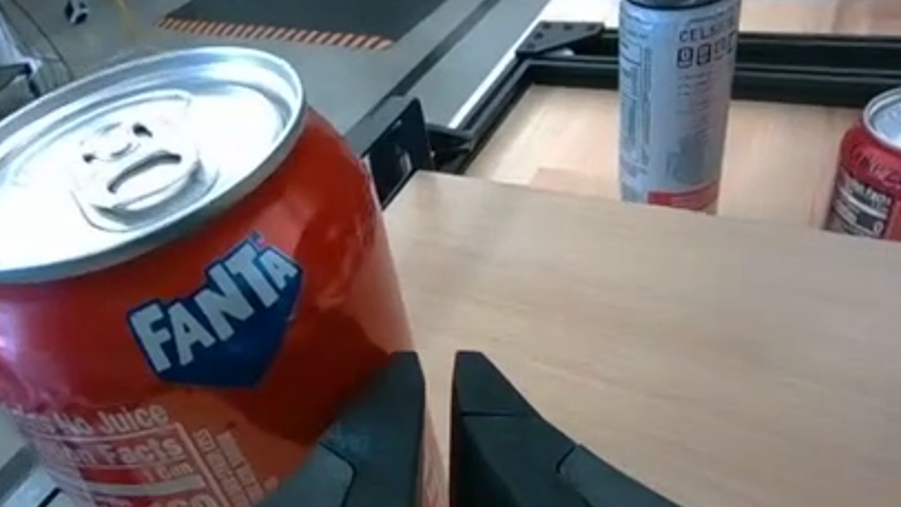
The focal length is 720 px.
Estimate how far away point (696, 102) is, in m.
0.370
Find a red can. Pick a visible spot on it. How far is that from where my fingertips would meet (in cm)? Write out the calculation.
Where the fingertips would meet: at (425, 384), depth ≈ 11.0 cm
Red can: at (153, 231), depth ≈ 8.3 cm
Forward = object depth - fingertip depth = 8.3 - 11.0 = -2.7 cm
Right of the fingertips ≈ -3.4 cm
Down from the fingertips ≈ -2.2 cm
Distance = sqrt(forward^2 + right^2 + down^2) = sqrt((-2.7)^2 + (-3.4)^2 + (-2.2)^2) = 4.9 cm
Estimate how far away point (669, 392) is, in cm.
18.9
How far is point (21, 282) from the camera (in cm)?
8.6
